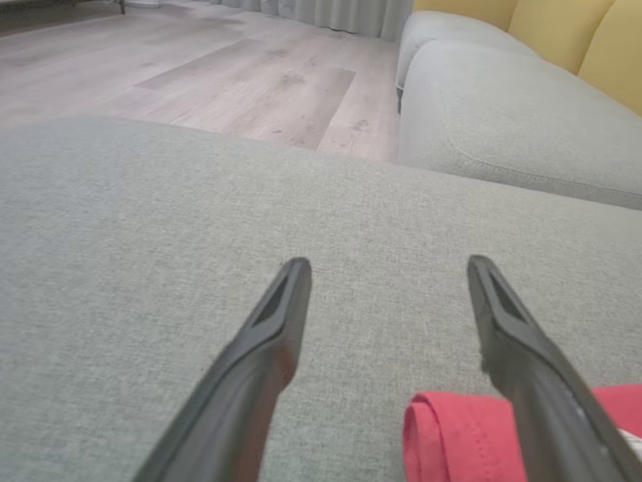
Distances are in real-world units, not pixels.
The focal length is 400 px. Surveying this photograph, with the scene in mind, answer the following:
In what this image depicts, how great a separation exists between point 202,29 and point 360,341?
9.294 feet

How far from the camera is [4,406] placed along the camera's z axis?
0.540 ft

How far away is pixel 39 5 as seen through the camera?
7.965ft

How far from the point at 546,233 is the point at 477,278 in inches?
9.21

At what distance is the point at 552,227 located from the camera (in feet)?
0.975

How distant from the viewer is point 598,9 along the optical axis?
1.289m

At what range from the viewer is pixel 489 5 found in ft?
7.578

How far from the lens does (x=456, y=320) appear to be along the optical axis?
20.6cm

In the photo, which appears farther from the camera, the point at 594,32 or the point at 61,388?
the point at 594,32

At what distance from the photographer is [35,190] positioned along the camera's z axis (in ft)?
0.948

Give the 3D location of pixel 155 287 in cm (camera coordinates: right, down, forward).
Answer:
(-8.2, 2.3, 21.6)

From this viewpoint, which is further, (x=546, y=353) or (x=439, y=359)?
(x=439, y=359)

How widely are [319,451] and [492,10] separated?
9.283 ft

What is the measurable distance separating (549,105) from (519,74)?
0.277 metres

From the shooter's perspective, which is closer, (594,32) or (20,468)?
(20,468)

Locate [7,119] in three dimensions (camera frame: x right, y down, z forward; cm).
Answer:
(-86.6, -33.7, 123.3)

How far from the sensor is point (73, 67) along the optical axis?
5.424 ft

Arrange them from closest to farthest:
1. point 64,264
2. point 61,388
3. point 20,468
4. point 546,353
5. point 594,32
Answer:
point 546,353
point 20,468
point 61,388
point 64,264
point 594,32

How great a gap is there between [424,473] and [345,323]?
81 millimetres

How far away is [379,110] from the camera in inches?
67.31

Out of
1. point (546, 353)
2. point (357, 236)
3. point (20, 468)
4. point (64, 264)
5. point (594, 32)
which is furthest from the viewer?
point (594, 32)

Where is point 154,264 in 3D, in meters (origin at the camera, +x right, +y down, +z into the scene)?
(-0.088, 0.012, 0.231)

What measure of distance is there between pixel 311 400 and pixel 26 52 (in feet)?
6.972
